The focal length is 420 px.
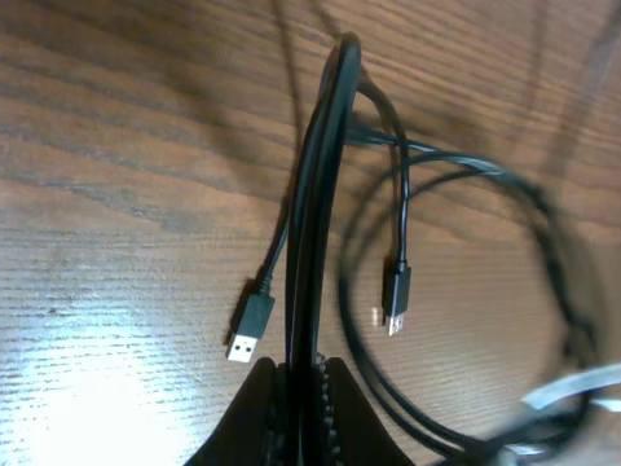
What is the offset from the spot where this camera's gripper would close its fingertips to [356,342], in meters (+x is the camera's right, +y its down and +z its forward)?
(0.029, 0.029, 0.147)

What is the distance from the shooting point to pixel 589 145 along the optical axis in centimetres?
31.4

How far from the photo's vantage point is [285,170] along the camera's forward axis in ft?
0.645

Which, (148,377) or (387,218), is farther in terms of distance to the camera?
(387,218)

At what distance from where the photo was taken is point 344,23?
19.6cm

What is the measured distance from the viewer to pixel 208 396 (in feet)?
0.663

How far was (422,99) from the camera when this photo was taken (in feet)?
0.747

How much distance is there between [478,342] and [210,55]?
0.253m

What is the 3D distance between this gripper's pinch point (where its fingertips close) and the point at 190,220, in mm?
105

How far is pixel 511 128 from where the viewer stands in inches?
10.54

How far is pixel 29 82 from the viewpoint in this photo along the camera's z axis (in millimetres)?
142

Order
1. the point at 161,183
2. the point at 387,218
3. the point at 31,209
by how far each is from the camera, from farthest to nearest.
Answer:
the point at 387,218
the point at 161,183
the point at 31,209

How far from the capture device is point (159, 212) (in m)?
0.173

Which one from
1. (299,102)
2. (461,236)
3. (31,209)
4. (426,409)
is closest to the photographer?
(31,209)

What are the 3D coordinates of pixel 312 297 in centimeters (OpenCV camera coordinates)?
(0.0, 1.4, 9.3)

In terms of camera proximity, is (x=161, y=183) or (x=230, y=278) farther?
(x=230, y=278)

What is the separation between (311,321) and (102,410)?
0.452 ft

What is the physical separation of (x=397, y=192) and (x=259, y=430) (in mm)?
185

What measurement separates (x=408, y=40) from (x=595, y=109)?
0.183 meters

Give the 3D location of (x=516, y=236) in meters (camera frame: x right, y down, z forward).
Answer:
(0.143, 0.002, 0.293)

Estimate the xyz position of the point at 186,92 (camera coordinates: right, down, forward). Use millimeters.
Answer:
(-50, -57, 168)

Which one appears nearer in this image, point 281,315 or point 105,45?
point 105,45

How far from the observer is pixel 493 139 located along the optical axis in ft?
0.858

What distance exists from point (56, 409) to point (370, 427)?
160 mm

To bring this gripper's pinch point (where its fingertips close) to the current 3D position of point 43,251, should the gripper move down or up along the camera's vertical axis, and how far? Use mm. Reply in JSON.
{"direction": "up", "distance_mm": 27}

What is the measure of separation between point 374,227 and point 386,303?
4.8 cm

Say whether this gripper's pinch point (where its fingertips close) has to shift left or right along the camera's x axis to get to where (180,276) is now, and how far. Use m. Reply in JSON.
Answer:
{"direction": "left", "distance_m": 0.054}
